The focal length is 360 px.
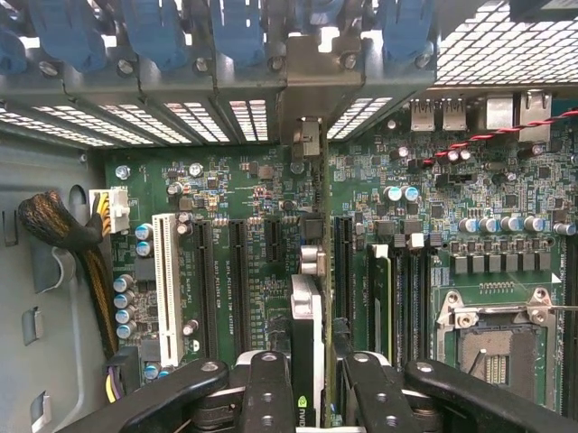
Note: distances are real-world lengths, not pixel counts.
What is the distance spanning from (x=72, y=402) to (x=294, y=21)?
200mm

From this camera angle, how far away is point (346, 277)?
208 millimetres

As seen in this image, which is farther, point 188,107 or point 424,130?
point 424,130

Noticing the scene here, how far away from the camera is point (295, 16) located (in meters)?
0.091

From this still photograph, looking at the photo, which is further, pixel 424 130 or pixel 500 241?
pixel 500 241

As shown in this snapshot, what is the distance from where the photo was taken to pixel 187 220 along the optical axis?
199mm

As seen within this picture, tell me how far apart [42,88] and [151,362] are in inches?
6.52

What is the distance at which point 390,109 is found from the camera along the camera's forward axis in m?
0.132

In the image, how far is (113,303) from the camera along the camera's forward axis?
20.3 centimetres

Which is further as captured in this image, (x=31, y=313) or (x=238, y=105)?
(x=31, y=313)

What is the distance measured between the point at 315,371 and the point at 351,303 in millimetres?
87

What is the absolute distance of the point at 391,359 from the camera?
0.215 m

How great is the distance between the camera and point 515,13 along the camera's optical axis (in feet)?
0.267

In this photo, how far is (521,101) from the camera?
7.12 inches

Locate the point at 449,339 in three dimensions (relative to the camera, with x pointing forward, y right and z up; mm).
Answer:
(217, 99, -73)

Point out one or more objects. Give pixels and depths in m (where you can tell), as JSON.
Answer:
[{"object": "motherboard", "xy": [244, 179], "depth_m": 0.207}, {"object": "gpu", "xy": [309, 311]}, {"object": "empty CPU socket", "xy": [492, 346], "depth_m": 0.218}]

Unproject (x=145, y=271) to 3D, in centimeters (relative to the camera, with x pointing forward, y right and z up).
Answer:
(20.4, -8.2, -2.9)

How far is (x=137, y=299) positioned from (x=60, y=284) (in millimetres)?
52
